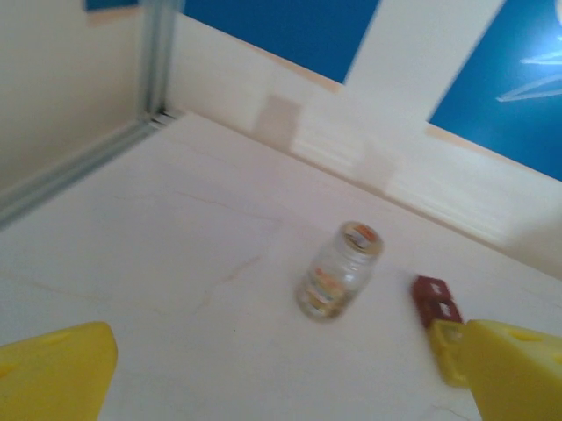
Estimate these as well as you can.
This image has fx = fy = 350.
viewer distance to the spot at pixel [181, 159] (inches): 18
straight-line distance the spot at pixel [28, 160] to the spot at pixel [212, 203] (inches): 8
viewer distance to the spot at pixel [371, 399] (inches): 11
